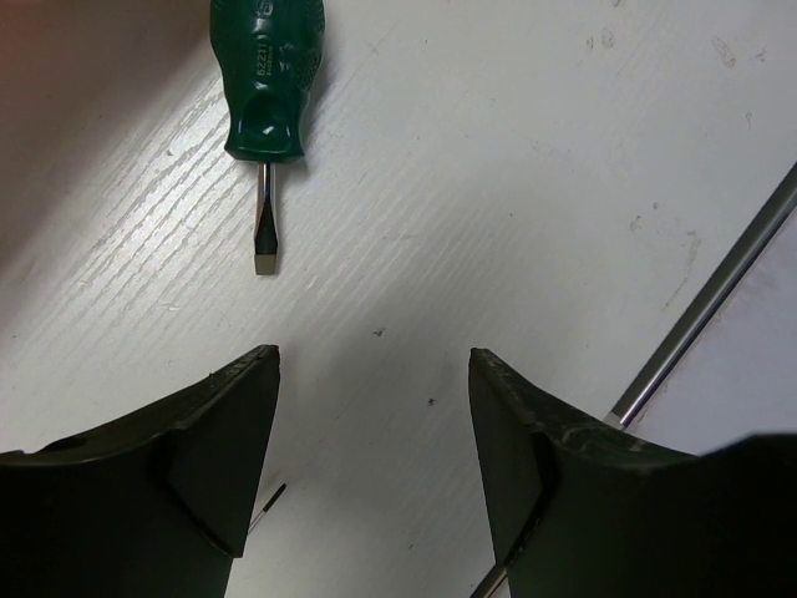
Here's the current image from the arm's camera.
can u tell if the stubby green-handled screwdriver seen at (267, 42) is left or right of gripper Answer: left
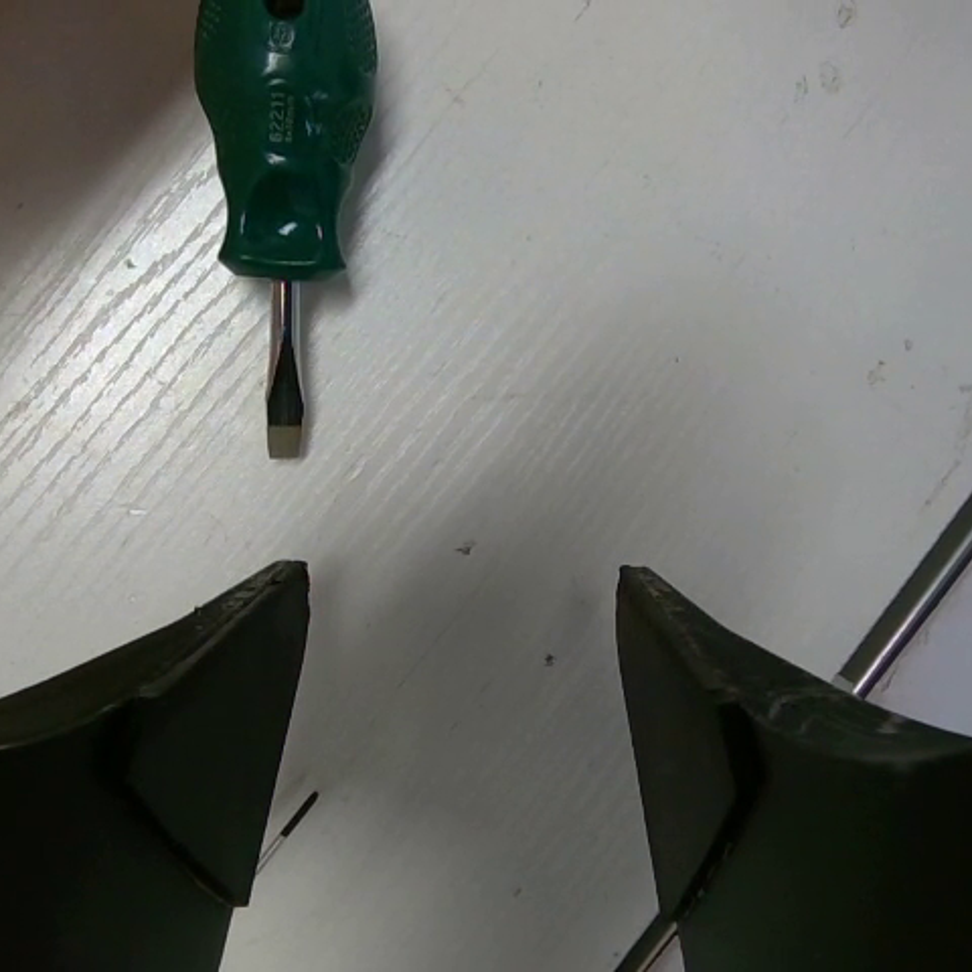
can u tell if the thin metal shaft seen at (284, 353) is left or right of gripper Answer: left
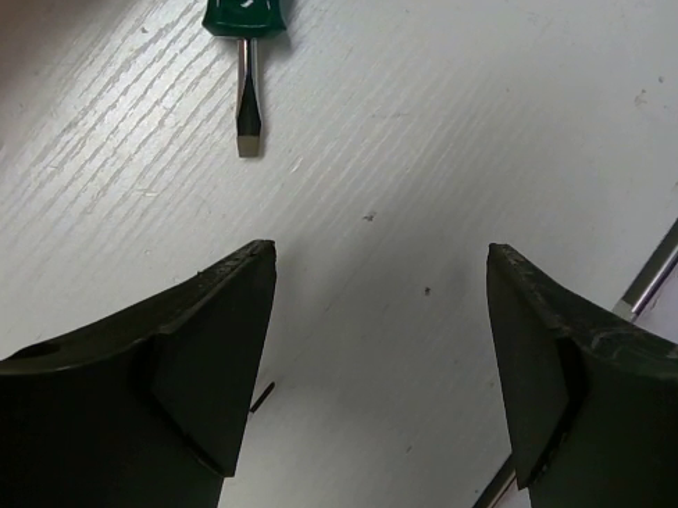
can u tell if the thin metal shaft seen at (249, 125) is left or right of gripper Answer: left
